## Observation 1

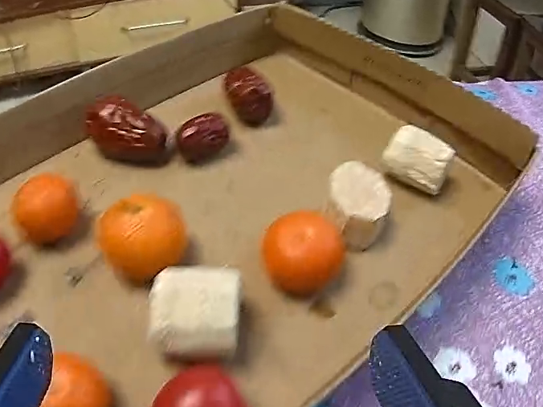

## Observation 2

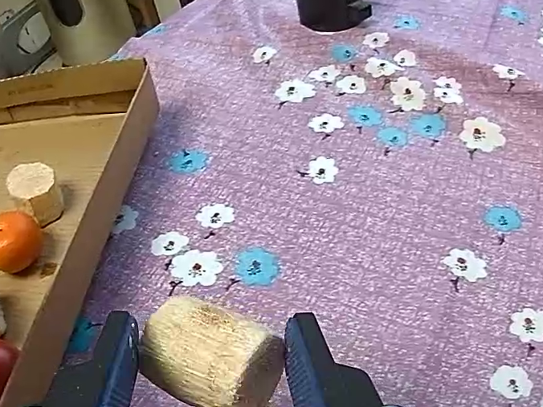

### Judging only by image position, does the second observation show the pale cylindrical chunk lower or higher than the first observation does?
lower

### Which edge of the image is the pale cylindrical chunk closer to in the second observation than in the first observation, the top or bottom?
bottom

